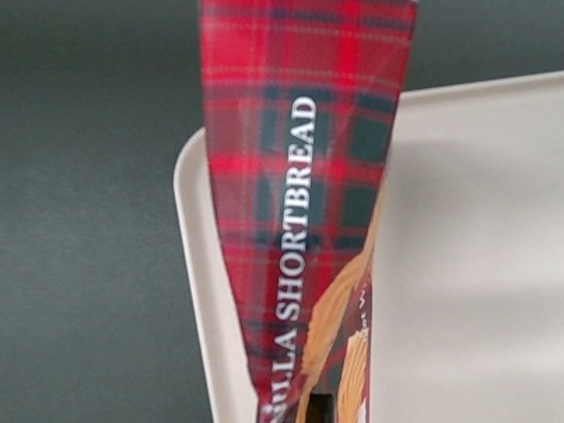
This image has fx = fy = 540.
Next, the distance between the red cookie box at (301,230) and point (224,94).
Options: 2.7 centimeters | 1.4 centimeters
2.7 centimeters
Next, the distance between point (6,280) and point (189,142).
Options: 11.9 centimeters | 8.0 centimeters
11.9 centimeters
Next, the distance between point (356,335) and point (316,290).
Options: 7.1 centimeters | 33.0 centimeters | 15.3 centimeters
7.1 centimeters
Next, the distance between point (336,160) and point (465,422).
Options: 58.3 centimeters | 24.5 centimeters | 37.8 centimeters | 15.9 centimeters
24.5 centimeters
